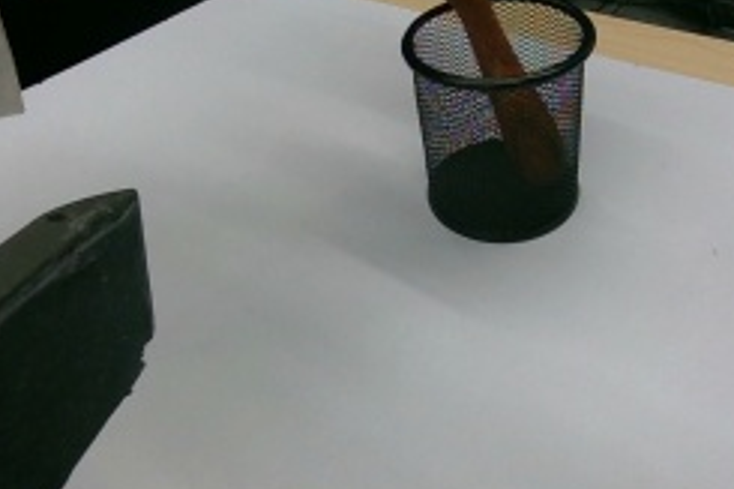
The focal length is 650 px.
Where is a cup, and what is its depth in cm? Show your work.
Pixel: (498, 205)
Opposite edges: (416, 107), (580, 126)
Apparent size = sqrt((580 - 416)**2 + (126 - 107)**2) = 165 px
Real size ~ 7.8 cm
Distance from the camera = focal length * real size / apparent size = 650 * 7.8 / 165 = 30.7 cm
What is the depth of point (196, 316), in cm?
32.1
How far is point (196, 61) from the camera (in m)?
0.534
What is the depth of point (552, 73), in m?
0.277
